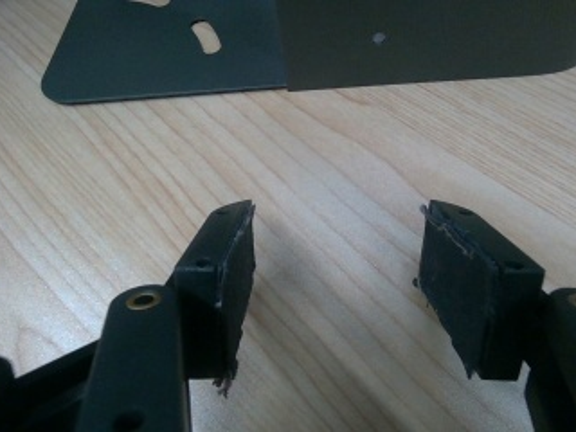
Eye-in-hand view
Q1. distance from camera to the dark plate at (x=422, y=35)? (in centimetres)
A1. The camera is 12.7 centimetres from the dark plate at (x=422, y=35).

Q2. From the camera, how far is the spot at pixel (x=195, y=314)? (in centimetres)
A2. Roughly 7.0 centimetres.

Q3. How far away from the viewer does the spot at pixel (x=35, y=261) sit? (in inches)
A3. The camera is 4.9 inches from the spot at pixel (x=35, y=261).

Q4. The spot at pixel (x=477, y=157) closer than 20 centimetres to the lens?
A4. Yep

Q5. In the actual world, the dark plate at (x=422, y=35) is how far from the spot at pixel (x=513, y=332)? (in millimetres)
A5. Somewhere around 102 millimetres.

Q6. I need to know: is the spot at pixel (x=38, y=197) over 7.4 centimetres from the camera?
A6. Yep

